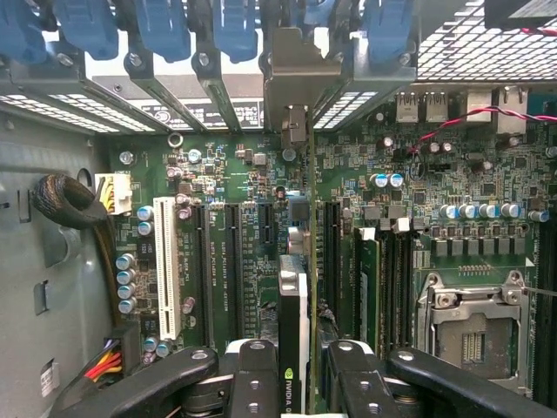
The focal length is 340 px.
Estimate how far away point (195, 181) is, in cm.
21.2
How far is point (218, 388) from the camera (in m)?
0.090
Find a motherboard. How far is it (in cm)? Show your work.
Location: (428, 237)
Endpoints: (116, 238), (538, 259)
Span in pixels = sqrt((538 - 116)^2 + (259 - 238)^2) = 423 px
True span: about 27.4 cm
Depth = focal length * true span / span in pixels = 340 * 27.4 / 423 = 22.0 cm
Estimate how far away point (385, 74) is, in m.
0.105
